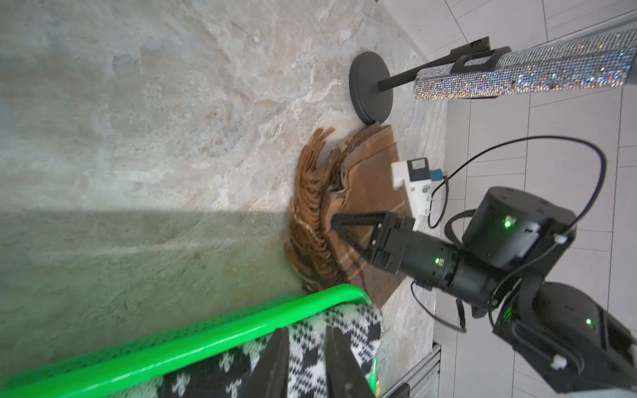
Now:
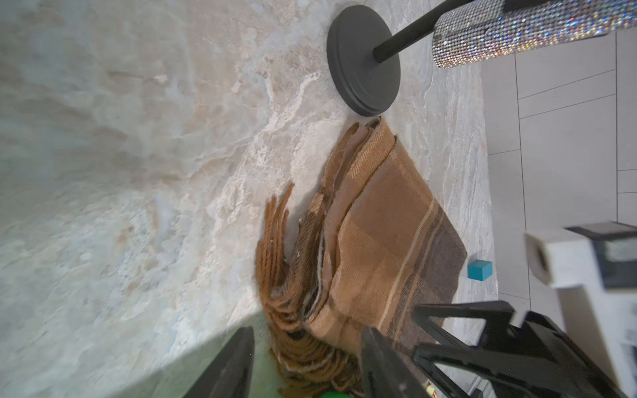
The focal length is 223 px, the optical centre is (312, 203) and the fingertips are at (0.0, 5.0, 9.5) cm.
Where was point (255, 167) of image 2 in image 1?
[292, 118]
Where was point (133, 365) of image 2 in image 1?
[189, 199]
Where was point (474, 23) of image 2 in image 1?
[437, 75]
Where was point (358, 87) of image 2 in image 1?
[364, 101]
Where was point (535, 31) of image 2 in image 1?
[464, 86]
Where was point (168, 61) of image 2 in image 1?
[262, 32]
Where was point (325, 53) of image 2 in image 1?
[348, 72]
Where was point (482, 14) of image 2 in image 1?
[441, 71]
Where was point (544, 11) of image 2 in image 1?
[468, 76]
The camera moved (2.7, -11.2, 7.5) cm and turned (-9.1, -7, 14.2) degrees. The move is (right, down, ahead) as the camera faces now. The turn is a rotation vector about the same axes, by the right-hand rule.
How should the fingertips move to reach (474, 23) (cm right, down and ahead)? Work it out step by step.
Same point in image 1: (437, 75)
Lens distortion: small, but non-square pixels can throw off triangulation
Depth by eye ~ 16.5 cm
Right of the camera ~ 12.0 cm
Down from the camera ~ -12.5 cm
Offset = (right, down, depth) - fingertips = (12.0, -12.5, 16.5) - (0.0, 5.0, 9.5) = (12.0, -17.5, 7.0) cm
Between the fingers? no
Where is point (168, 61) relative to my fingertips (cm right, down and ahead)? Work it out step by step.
Same point in image 1: (262, 32)
Lens distortion: small, but non-square pixels can throw off triangulation
Depth by eye ~ 15.9 cm
Right of the camera ~ -10.4 cm
Down from the camera ~ -9.5 cm
Offset = (right, down, depth) - fingertips = (-10.4, -9.5, 15.9) - (0.0, 5.0, 9.5) = (-10.4, -14.5, 6.4) cm
Between the fingers? no
